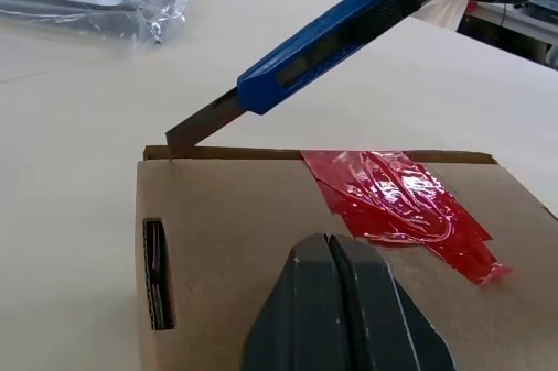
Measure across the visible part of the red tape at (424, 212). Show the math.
True size ≈ 6.3 cm
Endpoints: (308, 167), (490, 238)
Apparent size = √((490 − 308)² + (238 − 167)²) = 195 px
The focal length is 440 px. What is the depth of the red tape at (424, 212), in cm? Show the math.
Distance = focal length × true size ÷ apparent size = 440 × 6.3 ÷ 195 = 14.2 cm
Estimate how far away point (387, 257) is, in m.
0.120
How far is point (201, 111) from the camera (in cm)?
13.0
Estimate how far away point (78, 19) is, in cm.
35.2
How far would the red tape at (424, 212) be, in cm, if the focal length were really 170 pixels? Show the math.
Distance = focal length × true size ÷ apparent size = 170 × 6.3 ÷ 195 = 5.5 cm
